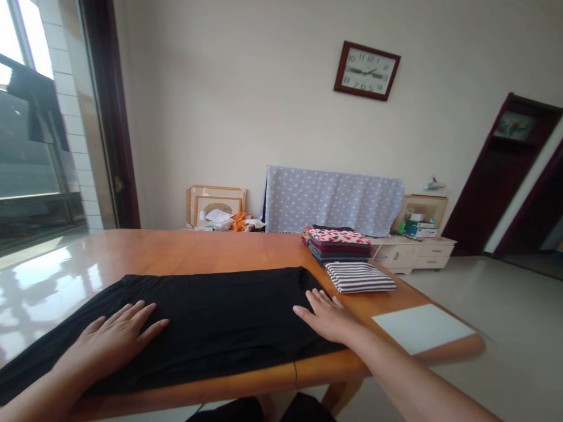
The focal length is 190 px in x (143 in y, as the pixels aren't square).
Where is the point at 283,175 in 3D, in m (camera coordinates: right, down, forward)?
(0.022, -0.363, 1.478)

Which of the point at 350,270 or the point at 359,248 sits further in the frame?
the point at 359,248

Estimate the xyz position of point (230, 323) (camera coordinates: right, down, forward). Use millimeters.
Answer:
(-106, 311, 380)

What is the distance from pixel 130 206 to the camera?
1.427 metres

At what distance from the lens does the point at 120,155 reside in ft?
4.175

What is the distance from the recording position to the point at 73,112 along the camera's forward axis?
3.800ft

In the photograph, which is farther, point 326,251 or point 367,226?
point 367,226

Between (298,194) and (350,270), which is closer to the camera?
(350,270)

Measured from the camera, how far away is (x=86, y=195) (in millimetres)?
1402

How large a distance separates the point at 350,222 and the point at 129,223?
187.0 cm

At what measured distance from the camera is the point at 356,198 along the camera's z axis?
172.6 cm

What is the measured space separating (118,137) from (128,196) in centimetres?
51.7

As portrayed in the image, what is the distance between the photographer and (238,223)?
1.547 metres

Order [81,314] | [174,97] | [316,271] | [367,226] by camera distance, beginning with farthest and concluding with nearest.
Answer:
[367,226], [174,97], [316,271], [81,314]

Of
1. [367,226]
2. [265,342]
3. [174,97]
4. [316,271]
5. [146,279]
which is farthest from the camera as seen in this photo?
[367,226]

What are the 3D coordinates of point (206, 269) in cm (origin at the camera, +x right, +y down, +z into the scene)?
(-24.2, 25.5, 60.4)

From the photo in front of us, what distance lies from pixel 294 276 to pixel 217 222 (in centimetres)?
115.7

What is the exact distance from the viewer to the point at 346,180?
163.8 centimetres

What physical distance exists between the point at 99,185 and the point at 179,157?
0.643 metres

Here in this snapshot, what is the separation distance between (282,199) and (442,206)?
7.247ft

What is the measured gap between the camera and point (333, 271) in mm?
573

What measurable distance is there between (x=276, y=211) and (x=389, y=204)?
116.2 centimetres

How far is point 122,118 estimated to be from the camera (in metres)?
1.206
